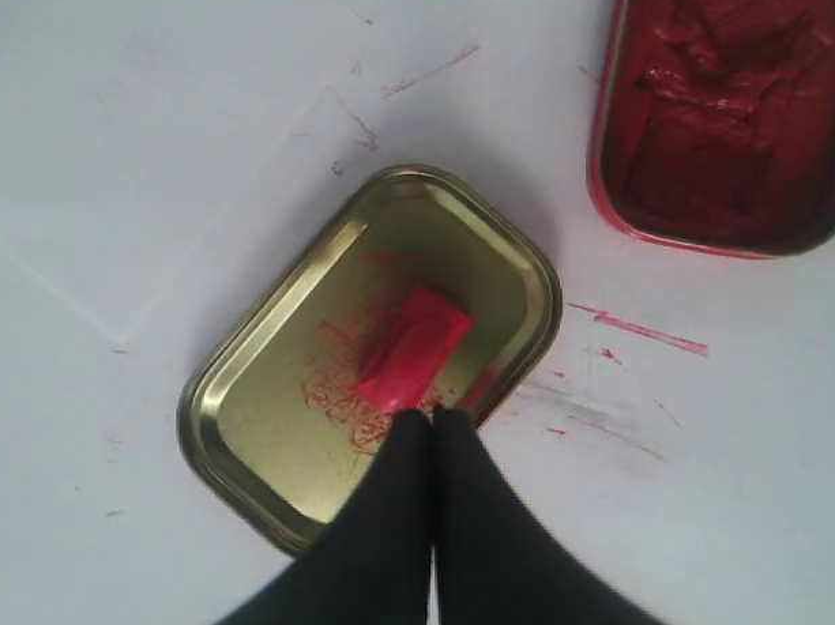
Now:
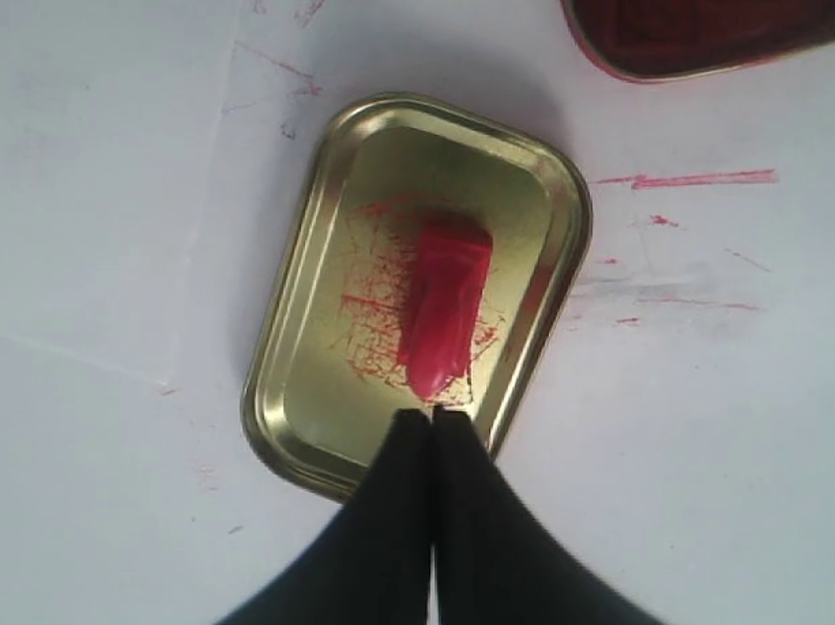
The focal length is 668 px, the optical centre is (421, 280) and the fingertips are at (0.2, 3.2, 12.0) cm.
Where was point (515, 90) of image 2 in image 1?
[530, 206]
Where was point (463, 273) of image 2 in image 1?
[444, 329]
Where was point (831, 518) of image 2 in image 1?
out of view
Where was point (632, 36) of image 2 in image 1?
[632, 199]
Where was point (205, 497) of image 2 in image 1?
[101, 468]
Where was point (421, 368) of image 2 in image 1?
[384, 393]
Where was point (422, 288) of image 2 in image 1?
[404, 328]
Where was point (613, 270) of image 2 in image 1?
[558, 382]
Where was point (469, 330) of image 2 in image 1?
[427, 381]
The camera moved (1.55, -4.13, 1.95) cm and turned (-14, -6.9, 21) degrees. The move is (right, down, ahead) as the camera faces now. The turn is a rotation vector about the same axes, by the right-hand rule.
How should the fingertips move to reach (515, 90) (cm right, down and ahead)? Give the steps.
Match in image 1: (530, 206)
Lens distortion: small
With the camera's turn undone = (530, 206) rotated by (14, 6.9, -21) degrees = (555, -22)
Shift in y = -22 - 90 = -112 px
Pixels from centre = -22 - 280 = -302 px
Depth = (focal length · move down - pixels from centre · move ahead) / shift = (668 · (-4.13) - (-302) · 1.95) / (-112) = (-2758.84 - (-588.9)) / (-112) = -2169.94 / (-112) = 19.4 cm
Right of the camera = (x - centre x) · depth / focal length = (515 - 421) · 19.4 / 668 = 2.7 cm
Down from the camera = (y - centre y) · depth / focal length = (90 - 280) · 19.4 / 668 = -5.5 cm
Offset = (right, down, depth) - fingertips = (2.7, -5.5, 19.4) - (0.2, 3.2, 12.0) = (2.5, -8.7, 7.4) cm
Between the fingers? no
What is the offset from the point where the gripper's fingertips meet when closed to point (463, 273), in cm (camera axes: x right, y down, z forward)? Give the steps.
Match in image 1: (444, 329)
Lens distortion: small
With the camera's turn undone = (444, 329) rotated by (14, 6.9, -21) degrees = (511, 141)
Shift in y = 141 - 273 = -132 px
Pixels from centre = 141 - 280 = -139 px
Depth = (focal length · move down - pixels from centre · move ahead) / shift = (668 · (-4.13) - (-139) · 1.95) / (-132) = (-2758.84 - (-271.05)) / (-132) = -2487.79 / (-132) = 18.8 cm
Right of the camera = (x - centre x) · depth / focal length = (463 - 421) · 18.8 / 668 = 1.2 cm
Down from the camera = (y - centre y) · depth / focal length = (273 - 280) · 18.8 / 668 = -0.2 cm
Offset = (right, down, depth) - fingertips = (1.2, -0.2, 18.8) - (0.2, 3.2, 12.0) = (1.0, -3.4, 6.8) cm
Between the fingers? no
